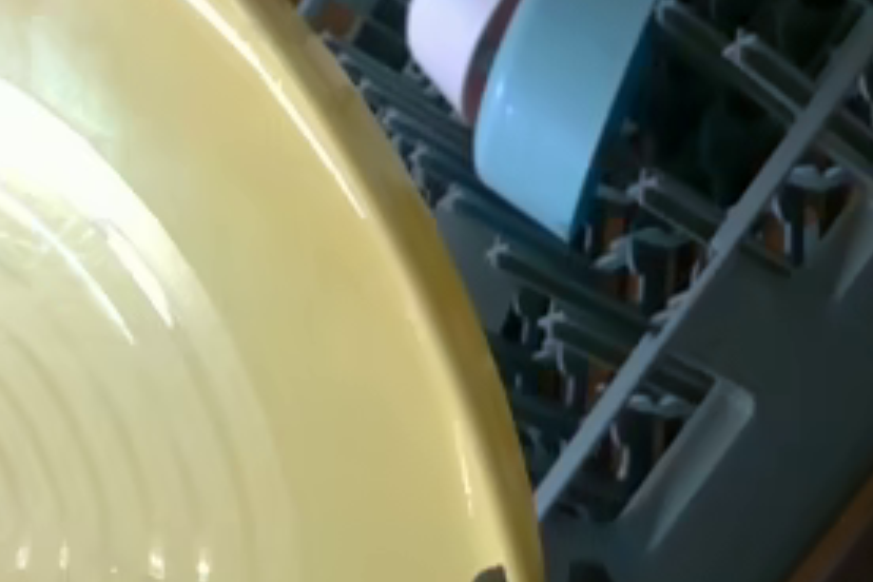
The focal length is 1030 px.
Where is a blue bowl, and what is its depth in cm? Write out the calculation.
Location: (577, 42)
Endpoints: (497, 52), (629, 106)
Size in the image = √((629 − 497)² + (106 − 52)²) = 143 px
Physical size ≈ 5.4 cm
Depth = focal length × physical size ÷ size in the image = 1030 × 5.4 ÷ 143 = 38.9 cm
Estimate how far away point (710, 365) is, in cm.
29.2
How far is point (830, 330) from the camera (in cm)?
30.2
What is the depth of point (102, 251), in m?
0.120
